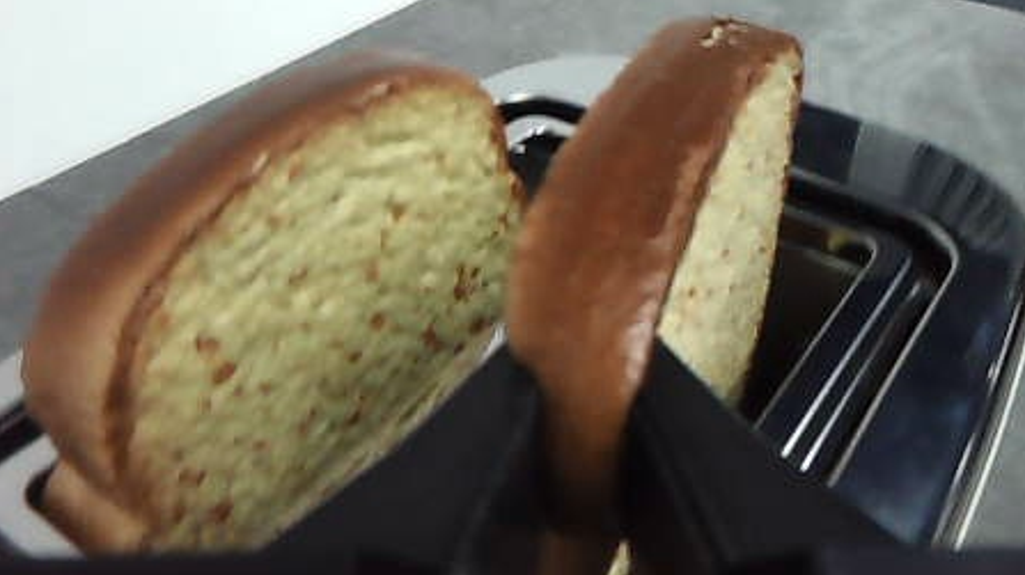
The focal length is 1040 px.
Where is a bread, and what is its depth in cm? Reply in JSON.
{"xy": [280, 298], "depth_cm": 17.8}
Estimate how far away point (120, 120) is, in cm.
61.2
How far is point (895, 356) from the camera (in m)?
0.196
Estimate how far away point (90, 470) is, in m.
0.161
